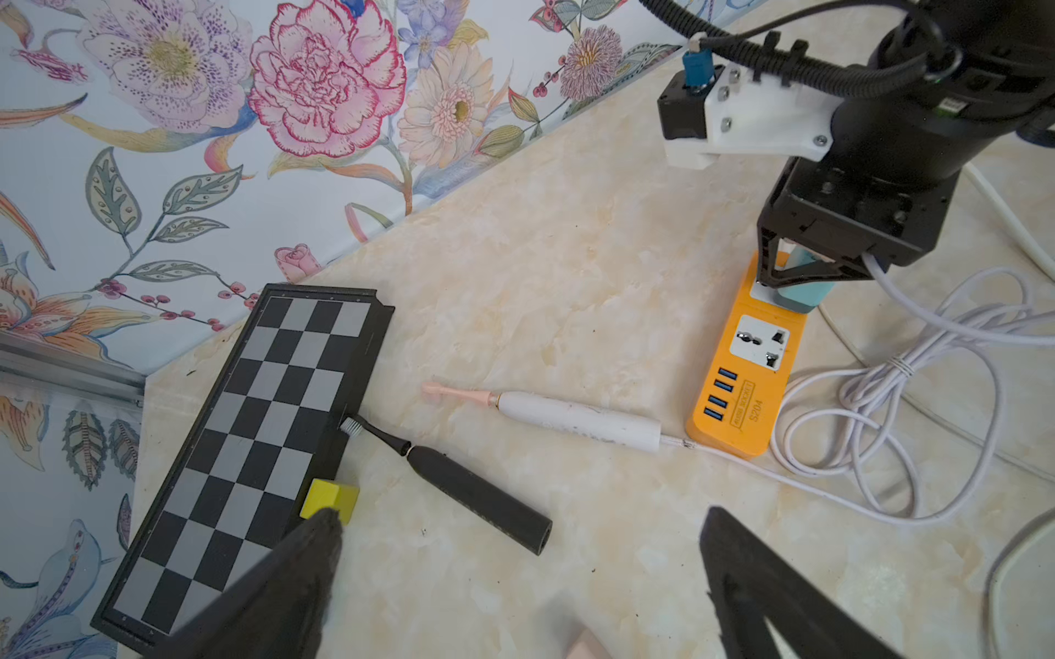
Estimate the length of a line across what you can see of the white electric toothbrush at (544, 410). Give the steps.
True size ≈ 21.3 cm
Edge pixels: (424, 382), (660, 437)
Size in the image = √((660 - 424)² + (437 - 382)²) = 242 px
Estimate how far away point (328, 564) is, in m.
0.092
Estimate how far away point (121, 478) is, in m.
0.456
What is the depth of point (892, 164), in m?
0.163
